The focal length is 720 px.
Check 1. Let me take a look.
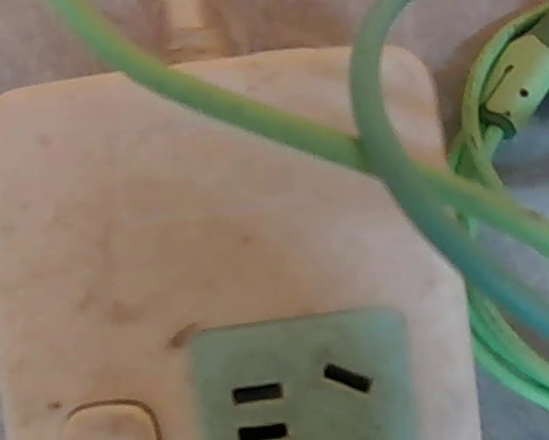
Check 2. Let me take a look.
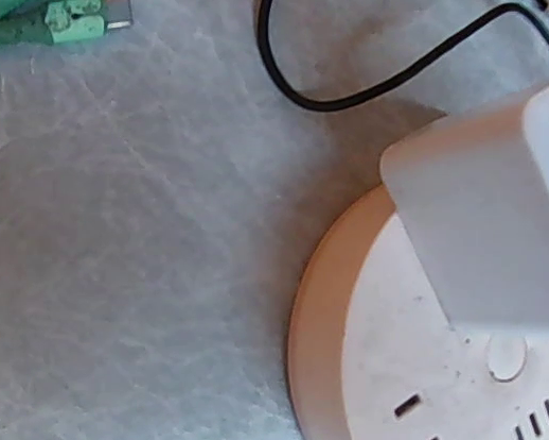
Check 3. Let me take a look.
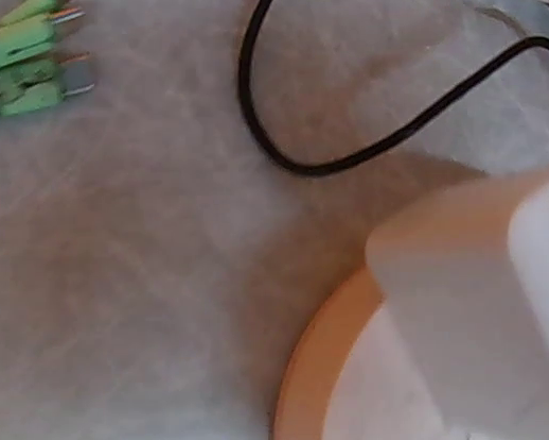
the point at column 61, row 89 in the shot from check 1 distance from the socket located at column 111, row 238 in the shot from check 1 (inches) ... 1.0
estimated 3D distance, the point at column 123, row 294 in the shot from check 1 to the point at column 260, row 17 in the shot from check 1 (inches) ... 2.7
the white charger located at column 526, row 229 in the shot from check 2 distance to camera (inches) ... 5.1
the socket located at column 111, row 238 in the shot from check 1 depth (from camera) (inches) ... 4.2
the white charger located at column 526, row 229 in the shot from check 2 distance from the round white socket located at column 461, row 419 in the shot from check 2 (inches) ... 2.4
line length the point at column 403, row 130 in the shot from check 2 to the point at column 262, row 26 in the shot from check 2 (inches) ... 2.0
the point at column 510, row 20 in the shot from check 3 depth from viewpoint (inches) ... 7.6
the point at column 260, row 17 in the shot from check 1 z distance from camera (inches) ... 5.7
